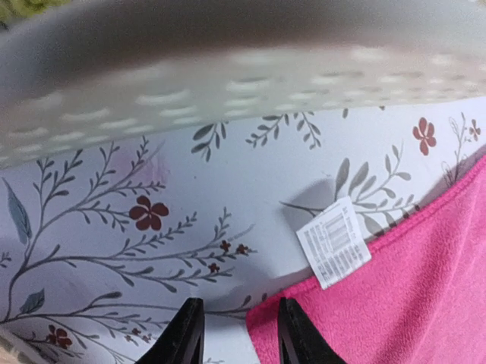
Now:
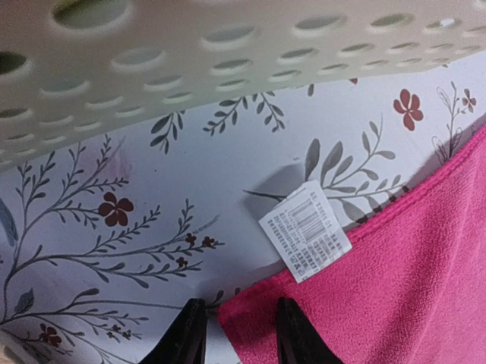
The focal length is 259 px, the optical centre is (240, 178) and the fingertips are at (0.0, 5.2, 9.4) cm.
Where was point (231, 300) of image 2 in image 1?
[259, 305]
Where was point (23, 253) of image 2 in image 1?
[37, 252]
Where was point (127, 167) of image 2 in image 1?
[165, 172]
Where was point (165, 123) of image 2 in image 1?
[208, 131]
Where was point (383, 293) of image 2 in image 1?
[392, 300]
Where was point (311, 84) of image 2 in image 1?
[346, 107]
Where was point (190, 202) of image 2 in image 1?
[228, 210]
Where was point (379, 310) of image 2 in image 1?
[387, 315]
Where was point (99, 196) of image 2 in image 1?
[132, 199]
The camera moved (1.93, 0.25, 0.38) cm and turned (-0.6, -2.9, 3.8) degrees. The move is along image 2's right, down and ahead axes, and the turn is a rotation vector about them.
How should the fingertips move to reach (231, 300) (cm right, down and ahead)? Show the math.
Same point in image 1: (259, 305)
Lens distortion: noticeable, but triangulation still works here
With the camera's turn undone = (259, 305) rotated by (0.6, 2.9, -3.8) degrees = (280, 300)
Shift in x = 280 − 231 = 49 px
Pixels from centre = 280 − 240 = 40 px
Depth = (focal length × move right − pixels from centre × move ahead) / shift = (259 × 1.93 − 40 × 0.38) / 49 = (499.87 − 15.2) / 49 = 484.67 / 49 = 9.9 cm
Right of the camera ≈ -0.4 cm
Down from the camera ≈ 5.0 cm
Offset = (right, down, depth) − fingertips = (-0.4, 5.0, 9.9) − (0.0, 5.2, 9.4) = (-0.4, -0.2, 0.5) cm
Would the fingertips close on that exact spot? maybe
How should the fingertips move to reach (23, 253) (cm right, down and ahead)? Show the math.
Same point in image 1: (37, 252)
Lens distortion: too large to triangulate
Depth by eye ≈ 9.2 cm
Right of the camera ≈ -10.6 cm
Down from the camera ≈ 3.7 cm
Offset = (right, down, depth) − fingertips = (-10.6, 3.7, 9.2) − (0.0, 5.2, 9.4) = (-10.6, -1.5, -0.2) cm
Would the fingertips close on that exact spot? no
